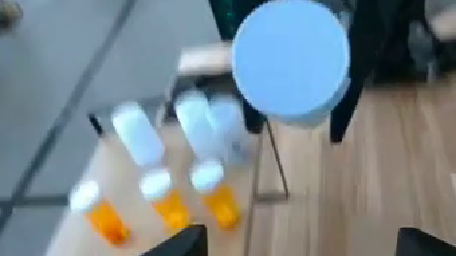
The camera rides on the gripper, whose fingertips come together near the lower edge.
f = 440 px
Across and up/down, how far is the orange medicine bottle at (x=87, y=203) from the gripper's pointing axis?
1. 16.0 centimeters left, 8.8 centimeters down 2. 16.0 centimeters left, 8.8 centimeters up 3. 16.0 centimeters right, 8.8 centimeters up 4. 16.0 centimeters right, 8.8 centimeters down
1. 16.0 centimeters left, 8.8 centimeters down
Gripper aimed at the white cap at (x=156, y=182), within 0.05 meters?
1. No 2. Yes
1. No
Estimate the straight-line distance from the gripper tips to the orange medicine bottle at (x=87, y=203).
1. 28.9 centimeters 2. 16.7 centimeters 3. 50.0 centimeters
1. 28.9 centimeters
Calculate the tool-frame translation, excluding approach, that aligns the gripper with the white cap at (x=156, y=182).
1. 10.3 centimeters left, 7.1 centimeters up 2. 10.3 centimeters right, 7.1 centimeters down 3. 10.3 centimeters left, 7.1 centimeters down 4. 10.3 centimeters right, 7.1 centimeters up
3. 10.3 centimeters left, 7.1 centimeters down
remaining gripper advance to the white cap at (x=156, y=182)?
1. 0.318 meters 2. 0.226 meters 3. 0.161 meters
2. 0.226 meters
